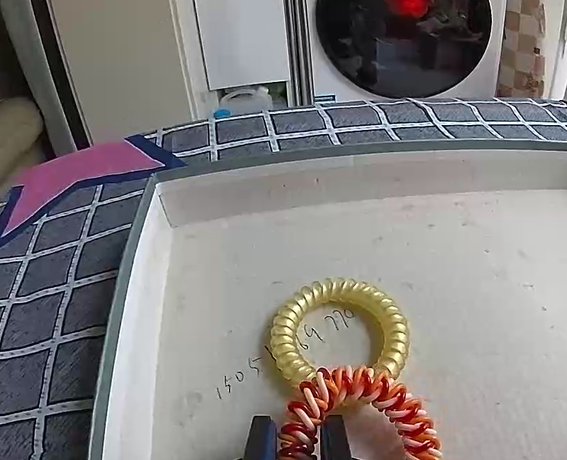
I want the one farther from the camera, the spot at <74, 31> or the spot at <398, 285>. The spot at <74, 31>.
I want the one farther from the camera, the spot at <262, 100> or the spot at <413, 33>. The spot at <262, 100>.
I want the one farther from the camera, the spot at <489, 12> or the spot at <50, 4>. The spot at <489, 12>.
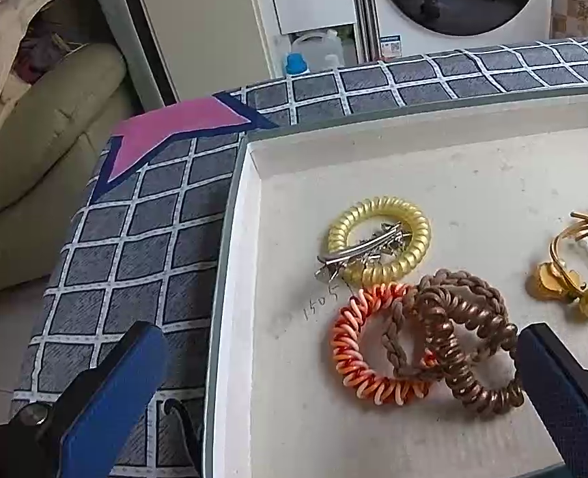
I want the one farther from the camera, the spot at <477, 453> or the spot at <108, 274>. The spot at <108, 274>.
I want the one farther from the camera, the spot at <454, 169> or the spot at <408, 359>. The spot at <454, 169>.
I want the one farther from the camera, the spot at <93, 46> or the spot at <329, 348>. The spot at <93, 46>.
